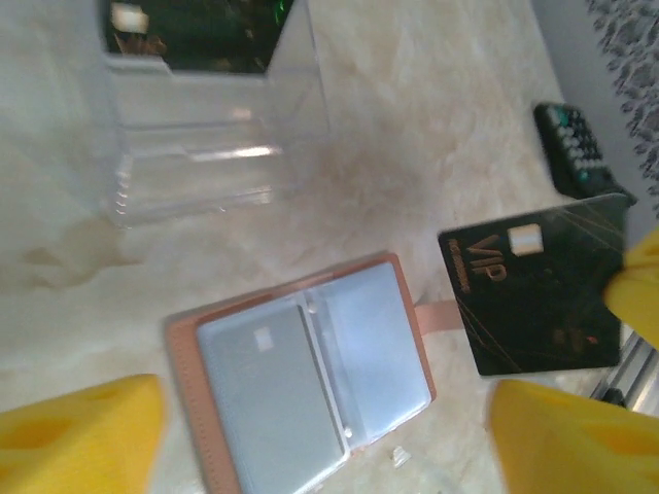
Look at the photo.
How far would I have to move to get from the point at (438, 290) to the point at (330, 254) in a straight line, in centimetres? Around 10.3 cm.
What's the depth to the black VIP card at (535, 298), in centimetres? Around 14.4 cm.
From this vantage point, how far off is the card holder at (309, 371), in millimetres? Around 215 mm.
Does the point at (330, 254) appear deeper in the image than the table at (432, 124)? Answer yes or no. No.
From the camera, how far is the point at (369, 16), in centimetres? Around 31.9 cm.
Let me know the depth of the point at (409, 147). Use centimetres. Around 31.7 cm.
